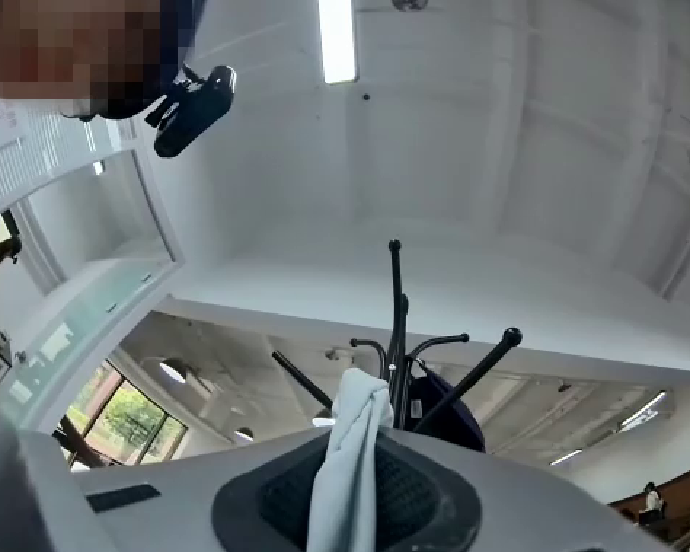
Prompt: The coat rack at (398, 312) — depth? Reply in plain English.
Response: The image puts the coat rack at (398, 312) at a depth of 0.37 metres.

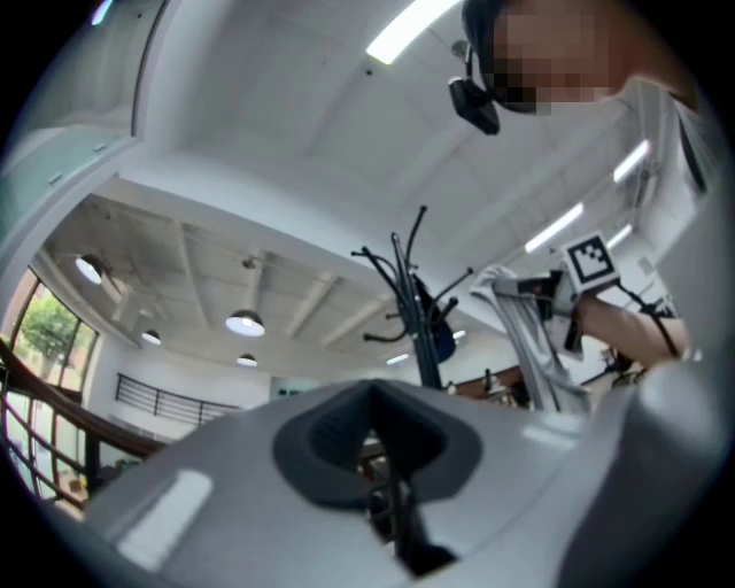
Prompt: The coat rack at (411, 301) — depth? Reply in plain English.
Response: The image puts the coat rack at (411, 301) at a depth of 0.44 metres.

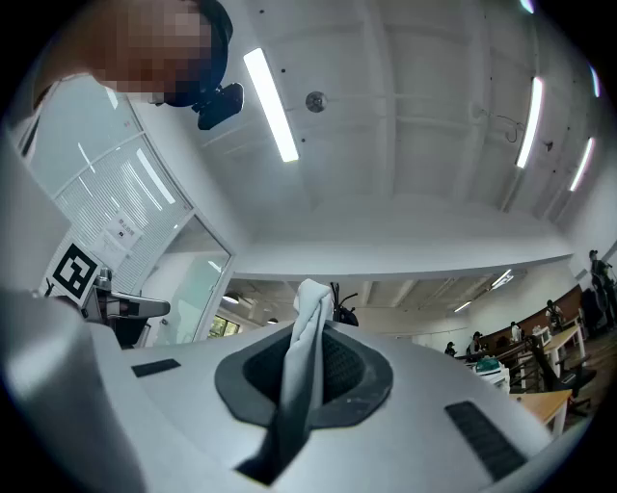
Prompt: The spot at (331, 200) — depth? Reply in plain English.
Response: The image puts the spot at (331, 200) at a depth of 2.82 metres.

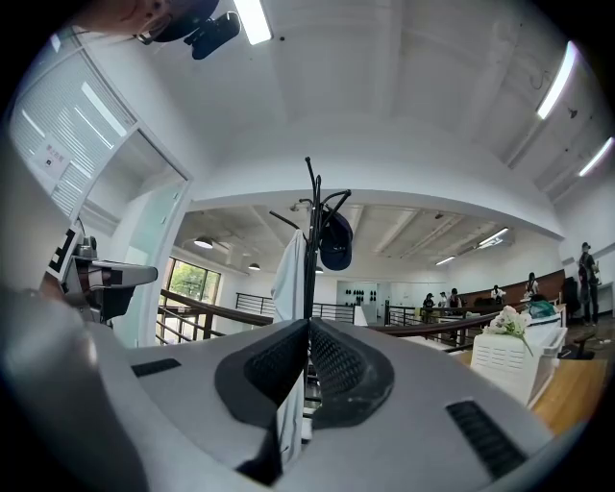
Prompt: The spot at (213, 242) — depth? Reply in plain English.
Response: The image puts the spot at (213, 242) at a depth of 3.83 metres.

